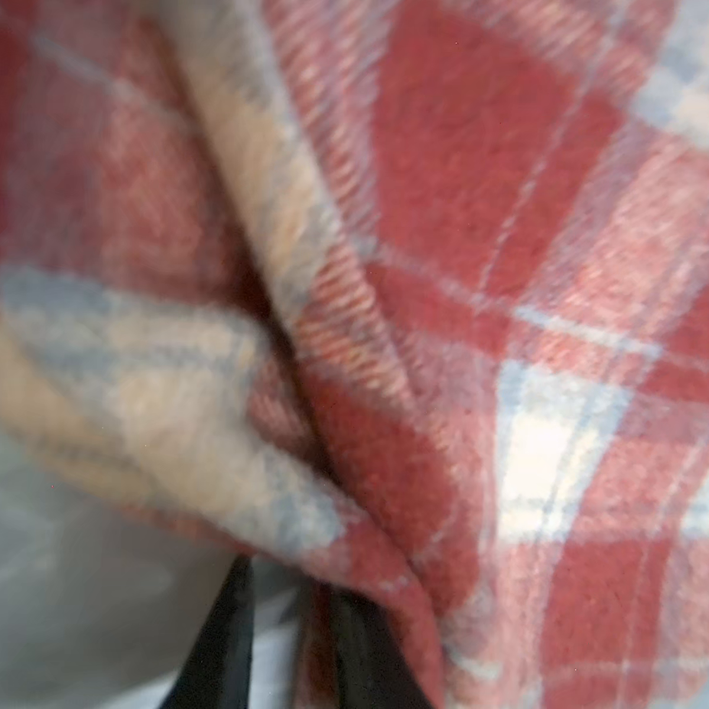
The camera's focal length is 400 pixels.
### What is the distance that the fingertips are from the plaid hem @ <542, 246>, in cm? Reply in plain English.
Distance from the claw tips to the plaid hem @ <542, 246> is estimated at 8.8 cm.

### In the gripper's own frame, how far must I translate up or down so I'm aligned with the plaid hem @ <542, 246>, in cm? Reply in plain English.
The gripper's vertical error to the plaid hem @ <542, 246>, expressed in its own frame, is 6.9 cm up.

